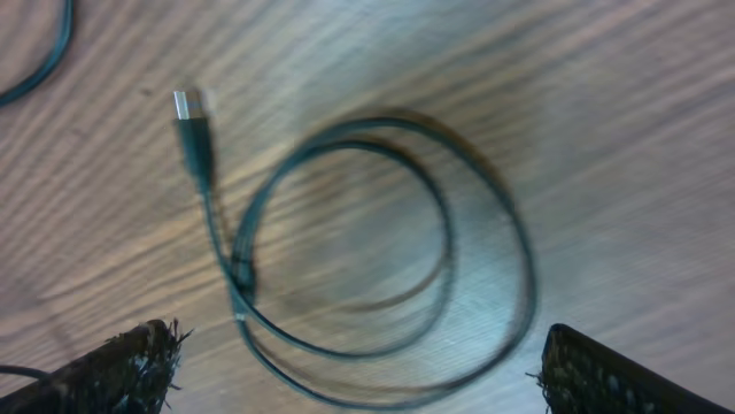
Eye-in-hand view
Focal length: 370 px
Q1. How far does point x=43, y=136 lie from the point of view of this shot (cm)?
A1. Estimated at 19.9 centimeters.

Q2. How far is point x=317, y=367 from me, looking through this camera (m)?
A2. Around 0.232 meters.

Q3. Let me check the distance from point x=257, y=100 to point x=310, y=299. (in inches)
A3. Around 4.4 inches, point to point.

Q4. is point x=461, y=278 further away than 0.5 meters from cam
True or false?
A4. False

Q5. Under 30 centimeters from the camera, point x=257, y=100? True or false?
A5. True

